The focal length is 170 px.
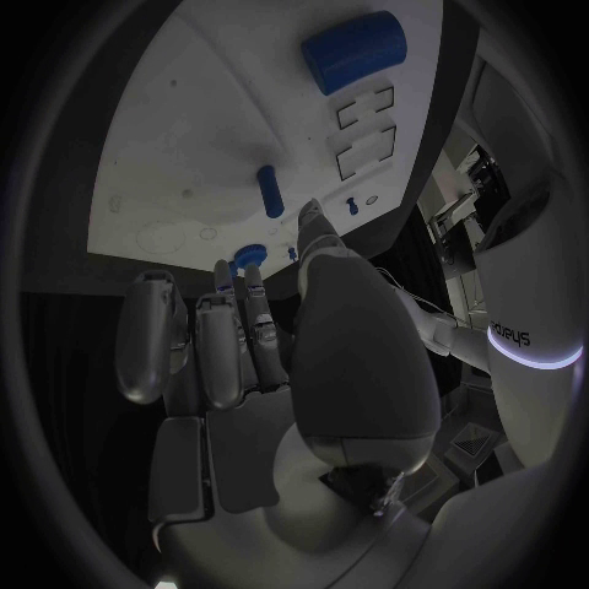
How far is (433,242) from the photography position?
115.3 centimetres

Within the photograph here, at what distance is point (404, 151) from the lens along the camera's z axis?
162 millimetres

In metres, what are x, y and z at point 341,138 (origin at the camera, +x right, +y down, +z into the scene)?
(0.046, -0.113, 0.119)

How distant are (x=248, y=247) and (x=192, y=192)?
0.14m

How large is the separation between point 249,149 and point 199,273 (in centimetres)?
22.7

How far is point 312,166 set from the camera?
0.16m

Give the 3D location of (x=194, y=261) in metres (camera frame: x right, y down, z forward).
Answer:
(-0.154, -0.042, 0.237)

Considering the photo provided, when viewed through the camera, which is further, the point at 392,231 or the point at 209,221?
the point at 392,231

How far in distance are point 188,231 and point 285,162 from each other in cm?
13.3

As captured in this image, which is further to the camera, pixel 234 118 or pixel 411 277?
pixel 411 277

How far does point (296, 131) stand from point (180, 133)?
9.4 centimetres

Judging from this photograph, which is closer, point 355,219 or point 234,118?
point 234,118

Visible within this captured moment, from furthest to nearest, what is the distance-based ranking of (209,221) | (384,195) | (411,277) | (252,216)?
1. (411,277)
2. (384,195)
3. (252,216)
4. (209,221)

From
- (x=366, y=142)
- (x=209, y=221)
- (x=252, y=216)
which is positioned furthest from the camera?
(x=252, y=216)

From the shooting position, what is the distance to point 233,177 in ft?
0.41

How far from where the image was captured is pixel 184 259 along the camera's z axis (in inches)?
8.69

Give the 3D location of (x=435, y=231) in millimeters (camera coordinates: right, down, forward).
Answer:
(1278, -446, 1087)

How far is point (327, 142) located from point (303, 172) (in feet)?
0.12

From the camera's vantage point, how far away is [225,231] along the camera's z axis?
0.668ft

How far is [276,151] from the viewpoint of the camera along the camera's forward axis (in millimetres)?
119

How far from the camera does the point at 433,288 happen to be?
1.08 m

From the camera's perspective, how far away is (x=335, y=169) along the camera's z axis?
0.17 m

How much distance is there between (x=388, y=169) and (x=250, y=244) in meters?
0.23
